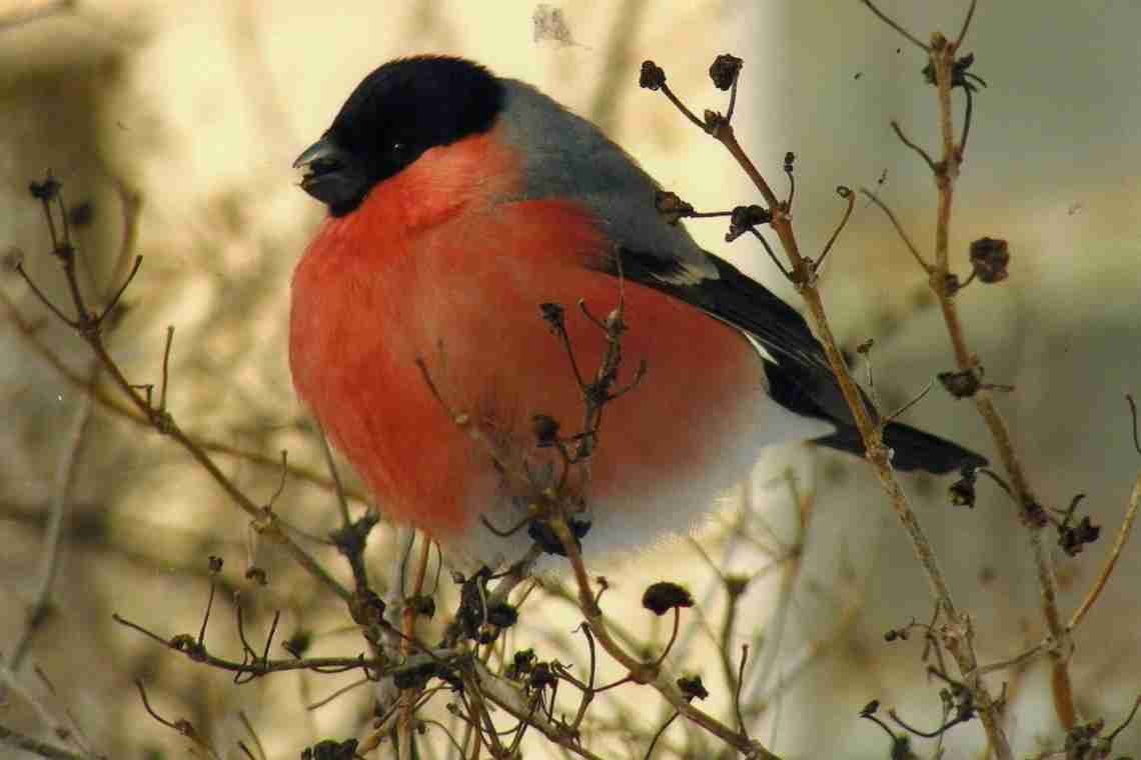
Give me the range from the camera to the bird at (488, 351). (Unit: millimeters) Leave out the unit. Answer: 437
Of the spot at (383, 204) and the spot at (988, 60), which is a longer way from the camera? Answer: spot at (988, 60)
the camera and the spot at (715, 439) more than 1000 mm apart? True or false? Answer: False.
